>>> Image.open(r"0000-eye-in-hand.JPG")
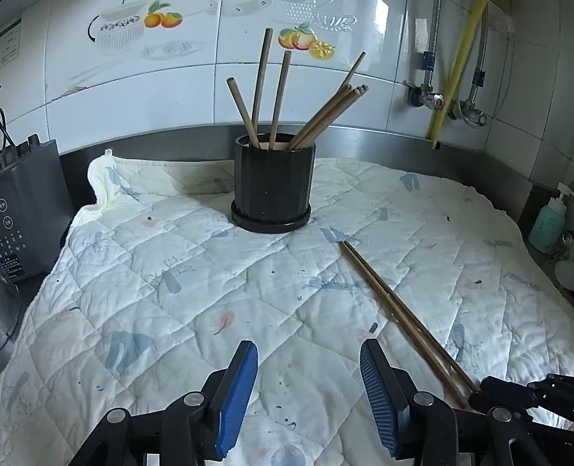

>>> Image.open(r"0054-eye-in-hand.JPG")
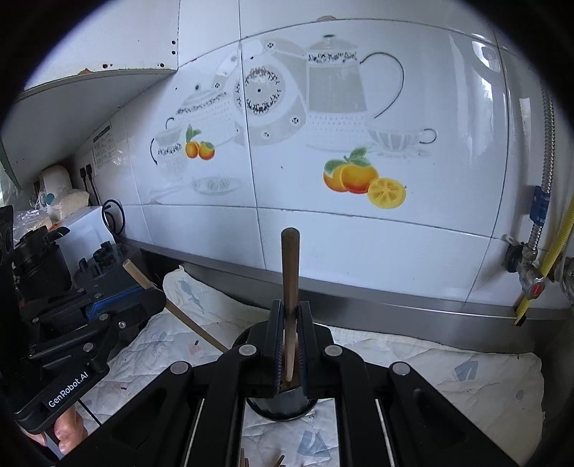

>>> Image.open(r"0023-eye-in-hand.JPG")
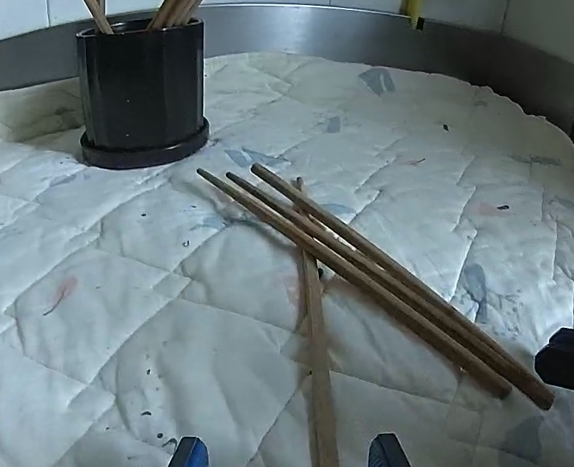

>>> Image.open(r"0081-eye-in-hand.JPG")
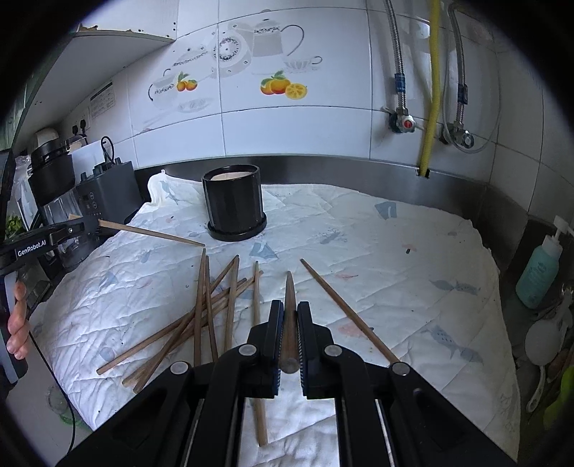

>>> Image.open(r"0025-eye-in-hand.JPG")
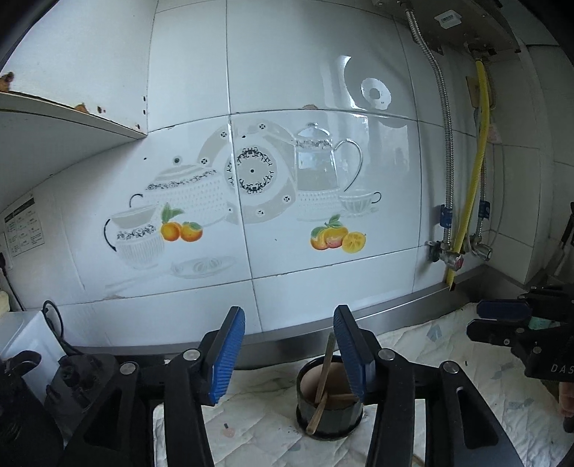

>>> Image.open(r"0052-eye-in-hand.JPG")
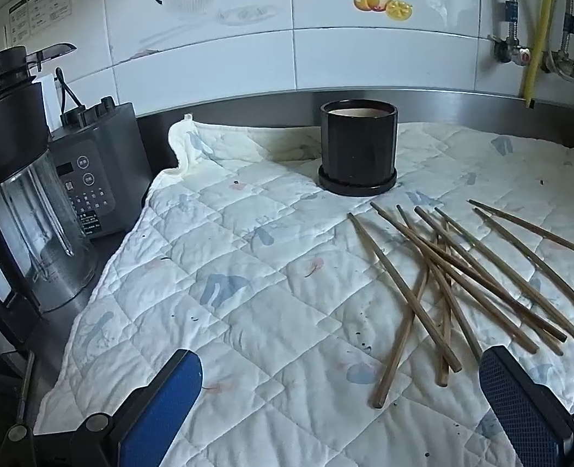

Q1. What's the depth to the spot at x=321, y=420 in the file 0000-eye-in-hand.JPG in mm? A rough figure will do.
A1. 156 mm

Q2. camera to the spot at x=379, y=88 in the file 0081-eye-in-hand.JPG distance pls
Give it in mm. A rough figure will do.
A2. 329 mm

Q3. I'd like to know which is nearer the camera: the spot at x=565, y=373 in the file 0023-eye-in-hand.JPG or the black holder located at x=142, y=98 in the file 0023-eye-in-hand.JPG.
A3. the spot at x=565, y=373 in the file 0023-eye-in-hand.JPG

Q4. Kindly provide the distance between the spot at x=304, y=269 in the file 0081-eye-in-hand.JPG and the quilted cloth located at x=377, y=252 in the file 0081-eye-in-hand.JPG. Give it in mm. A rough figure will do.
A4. 124 mm

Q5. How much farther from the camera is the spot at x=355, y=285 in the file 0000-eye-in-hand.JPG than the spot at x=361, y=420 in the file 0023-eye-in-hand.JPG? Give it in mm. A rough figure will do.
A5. 122 mm

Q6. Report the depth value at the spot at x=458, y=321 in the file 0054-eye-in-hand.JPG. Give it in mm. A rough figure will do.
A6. 236 mm

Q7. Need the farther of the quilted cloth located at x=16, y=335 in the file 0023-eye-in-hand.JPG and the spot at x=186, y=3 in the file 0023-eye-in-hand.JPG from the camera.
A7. the spot at x=186, y=3 in the file 0023-eye-in-hand.JPG

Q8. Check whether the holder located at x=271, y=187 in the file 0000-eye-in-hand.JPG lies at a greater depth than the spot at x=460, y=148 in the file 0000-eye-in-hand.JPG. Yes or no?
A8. no

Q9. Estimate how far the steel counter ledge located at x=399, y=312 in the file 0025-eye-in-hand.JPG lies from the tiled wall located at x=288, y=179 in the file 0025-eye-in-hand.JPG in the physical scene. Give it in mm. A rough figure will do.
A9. 341 mm

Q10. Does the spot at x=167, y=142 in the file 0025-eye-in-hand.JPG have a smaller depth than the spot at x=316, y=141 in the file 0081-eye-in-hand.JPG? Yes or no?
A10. yes

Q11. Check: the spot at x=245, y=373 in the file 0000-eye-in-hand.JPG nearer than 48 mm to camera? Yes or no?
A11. no

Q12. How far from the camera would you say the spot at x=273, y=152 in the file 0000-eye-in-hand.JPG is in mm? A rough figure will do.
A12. 307 mm

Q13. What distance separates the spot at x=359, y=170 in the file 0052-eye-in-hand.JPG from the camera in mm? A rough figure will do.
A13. 428 mm

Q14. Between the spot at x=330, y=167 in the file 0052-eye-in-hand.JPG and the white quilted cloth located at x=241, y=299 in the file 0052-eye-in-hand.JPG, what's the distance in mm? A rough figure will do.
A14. 232 mm

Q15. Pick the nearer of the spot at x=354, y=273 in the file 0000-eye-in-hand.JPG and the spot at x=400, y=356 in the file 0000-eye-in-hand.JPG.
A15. the spot at x=400, y=356 in the file 0000-eye-in-hand.JPG

